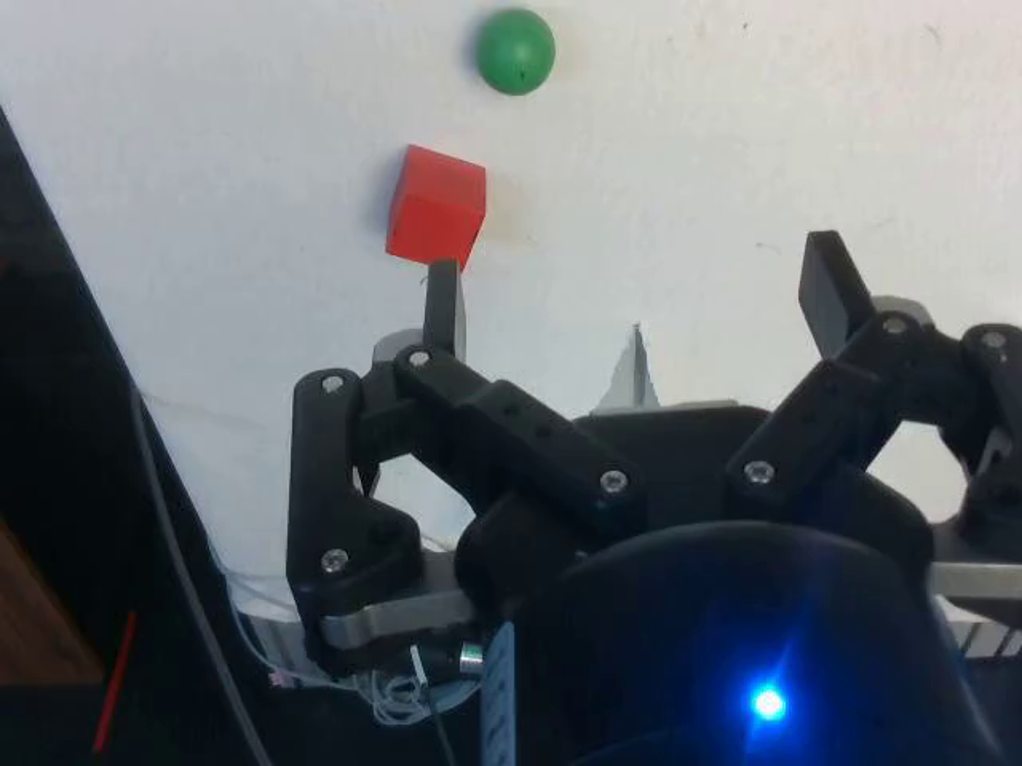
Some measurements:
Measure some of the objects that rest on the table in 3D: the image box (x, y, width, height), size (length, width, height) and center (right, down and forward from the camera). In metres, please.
green ball: [476, 10, 80, 84], [0.038, 0.037, 0.040], [0.003, -0.184, 0.532] m
red cube: [386, 145, 99, 125], [0.053, 0.050, 0.051], [-0.046, -0.110, 0.597] m

